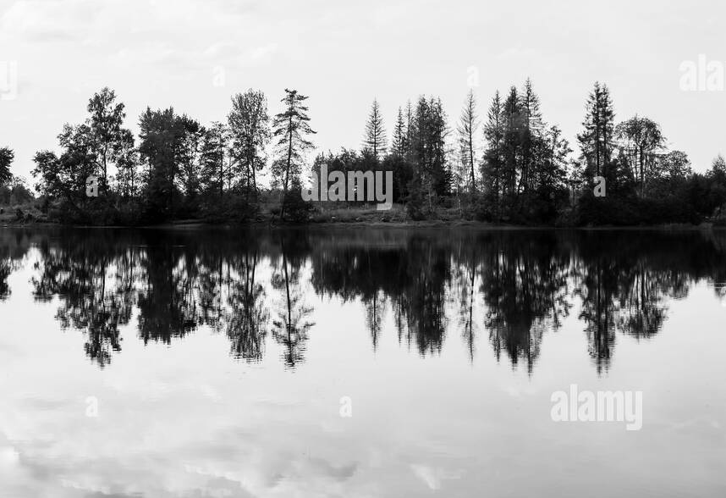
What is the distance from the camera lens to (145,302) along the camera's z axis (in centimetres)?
2293

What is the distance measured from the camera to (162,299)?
77.8 ft

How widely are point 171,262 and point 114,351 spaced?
22952 mm

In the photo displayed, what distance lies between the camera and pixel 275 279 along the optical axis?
101 feet

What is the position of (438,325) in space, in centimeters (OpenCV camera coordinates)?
(174, 176, 1909)

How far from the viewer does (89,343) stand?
16498 millimetres

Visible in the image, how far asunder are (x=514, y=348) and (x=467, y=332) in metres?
2.01

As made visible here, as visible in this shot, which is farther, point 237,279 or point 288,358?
point 237,279

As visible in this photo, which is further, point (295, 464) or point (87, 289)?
point (87, 289)

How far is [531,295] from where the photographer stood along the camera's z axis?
2546 cm

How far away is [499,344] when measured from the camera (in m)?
16.6

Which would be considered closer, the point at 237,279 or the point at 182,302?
the point at 182,302

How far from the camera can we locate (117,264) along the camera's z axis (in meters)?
36.5

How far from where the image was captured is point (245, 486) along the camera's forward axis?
8.39 m

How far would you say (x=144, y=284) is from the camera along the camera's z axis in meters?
28.1

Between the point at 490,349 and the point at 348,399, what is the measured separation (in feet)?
15.9

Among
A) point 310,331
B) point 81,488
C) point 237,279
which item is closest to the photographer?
point 81,488

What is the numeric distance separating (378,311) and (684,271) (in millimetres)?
18449

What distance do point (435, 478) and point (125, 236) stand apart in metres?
61.6

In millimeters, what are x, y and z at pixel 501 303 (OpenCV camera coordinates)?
(3854, 1521, 23143)

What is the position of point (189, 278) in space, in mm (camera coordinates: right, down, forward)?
(-6358, 1074, 30248)

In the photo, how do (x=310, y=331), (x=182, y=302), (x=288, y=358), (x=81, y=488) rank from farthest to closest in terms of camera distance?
(x=182, y=302), (x=310, y=331), (x=288, y=358), (x=81, y=488)

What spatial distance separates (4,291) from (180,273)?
7.63 metres
